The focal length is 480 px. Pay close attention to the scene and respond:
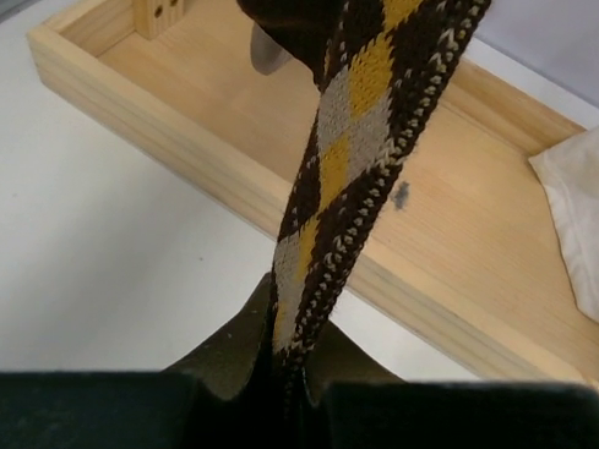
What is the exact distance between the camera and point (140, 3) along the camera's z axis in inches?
15.55

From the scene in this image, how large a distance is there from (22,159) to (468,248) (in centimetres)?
34.9

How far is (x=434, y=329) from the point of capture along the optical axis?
330 millimetres

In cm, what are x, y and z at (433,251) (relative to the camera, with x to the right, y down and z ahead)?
(10.5, 2.1, 38.0)

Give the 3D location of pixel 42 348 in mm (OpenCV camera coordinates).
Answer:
(-157, 75, 290)

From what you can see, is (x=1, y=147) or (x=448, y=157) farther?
(x=448, y=157)

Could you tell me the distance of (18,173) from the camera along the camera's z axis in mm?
341

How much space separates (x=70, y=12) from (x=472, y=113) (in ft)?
1.169

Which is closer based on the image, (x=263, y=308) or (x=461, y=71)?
(x=263, y=308)

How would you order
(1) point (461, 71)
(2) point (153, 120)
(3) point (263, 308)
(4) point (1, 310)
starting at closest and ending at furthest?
(3) point (263, 308), (4) point (1, 310), (2) point (153, 120), (1) point (461, 71)

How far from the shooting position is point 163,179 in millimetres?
365

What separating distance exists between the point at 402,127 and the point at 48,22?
371 mm

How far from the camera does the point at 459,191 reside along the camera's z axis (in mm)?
416

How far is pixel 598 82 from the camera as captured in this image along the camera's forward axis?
53.4 cm

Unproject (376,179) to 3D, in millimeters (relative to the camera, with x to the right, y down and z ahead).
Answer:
(11, -7, 69)

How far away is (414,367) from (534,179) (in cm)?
22.3

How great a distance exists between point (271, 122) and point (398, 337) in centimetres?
20.2

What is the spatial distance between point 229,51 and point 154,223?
0.611 ft

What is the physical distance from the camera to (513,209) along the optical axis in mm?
420

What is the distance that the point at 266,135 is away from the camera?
39.9 cm

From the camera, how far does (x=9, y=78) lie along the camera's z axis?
378 millimetres

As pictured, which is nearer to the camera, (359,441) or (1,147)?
(359,441)

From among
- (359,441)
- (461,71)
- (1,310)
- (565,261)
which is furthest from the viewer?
(461,71)
